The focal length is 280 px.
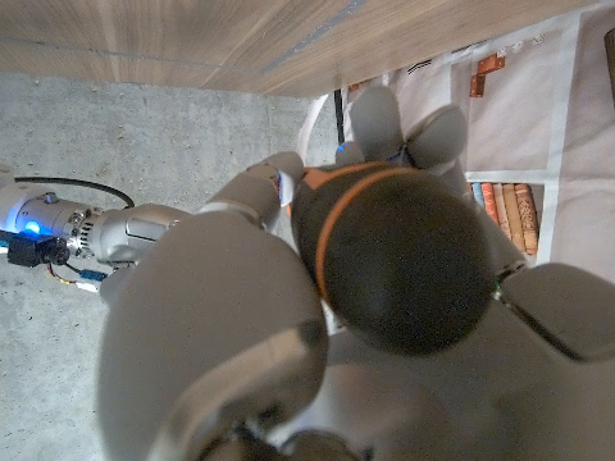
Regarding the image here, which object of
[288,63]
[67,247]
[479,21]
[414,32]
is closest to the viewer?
[67,247]

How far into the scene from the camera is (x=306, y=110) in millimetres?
948

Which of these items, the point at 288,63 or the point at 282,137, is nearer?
the point at 288,63

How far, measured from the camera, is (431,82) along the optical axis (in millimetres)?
568

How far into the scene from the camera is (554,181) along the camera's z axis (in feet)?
1.293

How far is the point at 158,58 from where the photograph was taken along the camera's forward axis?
0.540 metres

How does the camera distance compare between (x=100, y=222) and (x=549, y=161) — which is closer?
(x=100, y=222)

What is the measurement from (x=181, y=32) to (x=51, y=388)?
822mm

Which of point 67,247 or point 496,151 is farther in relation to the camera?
point 496,151

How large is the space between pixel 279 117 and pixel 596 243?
80.8cm

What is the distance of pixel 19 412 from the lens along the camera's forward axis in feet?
2.404

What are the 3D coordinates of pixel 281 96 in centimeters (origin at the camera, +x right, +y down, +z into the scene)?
(-7.6, -37.8, 89.9)

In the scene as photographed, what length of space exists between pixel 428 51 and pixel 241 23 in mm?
334

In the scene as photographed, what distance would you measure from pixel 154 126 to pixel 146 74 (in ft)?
0.443

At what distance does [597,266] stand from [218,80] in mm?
790

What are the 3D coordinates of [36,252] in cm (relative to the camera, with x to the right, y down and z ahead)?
(-26.8, 2.1, 31.2)

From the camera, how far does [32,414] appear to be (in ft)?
2.439

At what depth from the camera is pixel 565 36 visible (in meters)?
0.363

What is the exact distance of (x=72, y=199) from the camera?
27.95 inches

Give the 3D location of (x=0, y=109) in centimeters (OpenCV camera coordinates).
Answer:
(-60.5, -22.0, 63.6)

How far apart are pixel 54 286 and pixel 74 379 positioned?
232 millimetres

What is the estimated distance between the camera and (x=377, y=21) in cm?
39.0

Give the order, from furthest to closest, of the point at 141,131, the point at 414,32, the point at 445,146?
the point at 141,131, the point at 414,32, the point at 445,146
